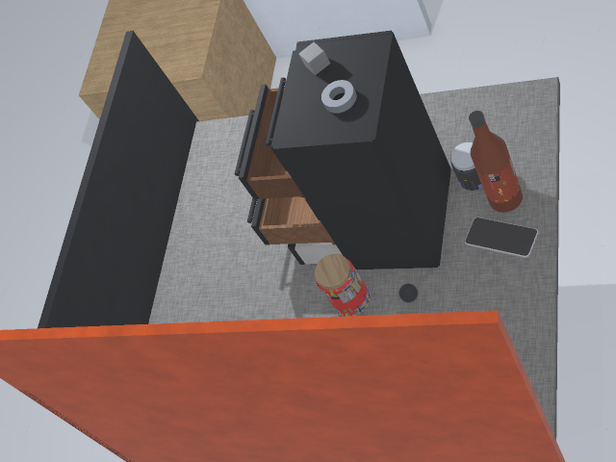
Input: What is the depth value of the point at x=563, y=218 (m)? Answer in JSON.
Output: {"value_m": 3.20}
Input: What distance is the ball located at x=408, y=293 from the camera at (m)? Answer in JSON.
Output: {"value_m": 2.12}
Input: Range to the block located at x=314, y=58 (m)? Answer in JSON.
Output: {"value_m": 1.91}
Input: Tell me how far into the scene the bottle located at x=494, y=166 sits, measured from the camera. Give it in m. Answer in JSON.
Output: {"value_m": 2.05}
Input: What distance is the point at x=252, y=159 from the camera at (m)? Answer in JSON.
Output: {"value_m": 2.05}
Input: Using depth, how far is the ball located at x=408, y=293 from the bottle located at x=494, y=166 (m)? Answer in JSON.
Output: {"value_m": 0.32}
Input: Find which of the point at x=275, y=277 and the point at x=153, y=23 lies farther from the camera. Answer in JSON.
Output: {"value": "point at x=153, y=23"}
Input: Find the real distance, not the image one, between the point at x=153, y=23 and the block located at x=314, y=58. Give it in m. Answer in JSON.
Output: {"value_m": 1.91}
